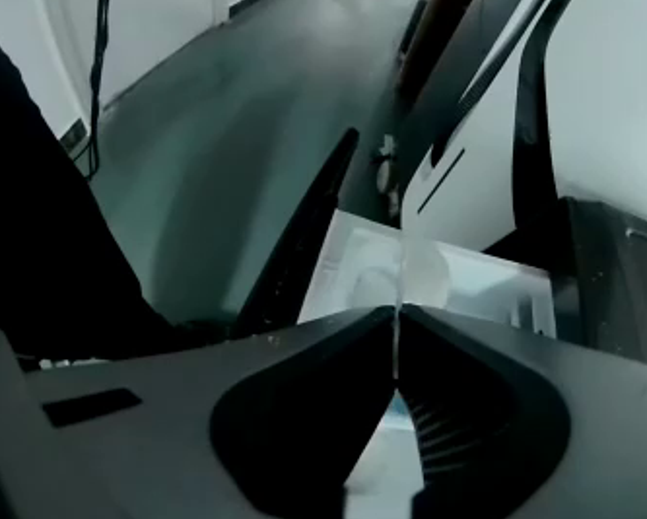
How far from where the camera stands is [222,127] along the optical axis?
1156 mm

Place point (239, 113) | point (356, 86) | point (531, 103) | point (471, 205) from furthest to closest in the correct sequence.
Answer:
point (356, 86), point (239, 113), point (471, 205), point (531, 103)

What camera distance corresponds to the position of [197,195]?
102.5 cm

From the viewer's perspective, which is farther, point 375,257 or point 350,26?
point 350,26

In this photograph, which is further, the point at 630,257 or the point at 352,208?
the point at 352,208

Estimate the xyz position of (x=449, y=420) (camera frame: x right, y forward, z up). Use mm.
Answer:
(37, 89, -54)

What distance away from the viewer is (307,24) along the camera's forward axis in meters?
1.59

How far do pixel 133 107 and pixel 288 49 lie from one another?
905mm

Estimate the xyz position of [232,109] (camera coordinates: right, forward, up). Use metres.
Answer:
(-0.435, 1.199, 0.632)

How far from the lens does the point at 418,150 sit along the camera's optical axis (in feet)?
2.42

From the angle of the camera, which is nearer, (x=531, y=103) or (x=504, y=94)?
(x=531, y=103)

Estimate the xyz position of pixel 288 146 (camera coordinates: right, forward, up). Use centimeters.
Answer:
(-15.6, 115.0, 44.7)

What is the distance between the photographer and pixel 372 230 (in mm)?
177

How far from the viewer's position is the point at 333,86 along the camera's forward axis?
1336mm

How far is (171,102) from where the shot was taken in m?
1.18

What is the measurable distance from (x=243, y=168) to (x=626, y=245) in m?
1.13

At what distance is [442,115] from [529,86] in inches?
11.85

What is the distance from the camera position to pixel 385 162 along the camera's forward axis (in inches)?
41.80

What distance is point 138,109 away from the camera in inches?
45.09

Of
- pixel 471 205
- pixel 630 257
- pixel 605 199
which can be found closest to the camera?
pixel 630 257

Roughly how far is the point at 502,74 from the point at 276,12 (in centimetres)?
199.1

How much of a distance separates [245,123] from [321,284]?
47.72 inches

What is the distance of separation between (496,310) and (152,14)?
1.71 meters
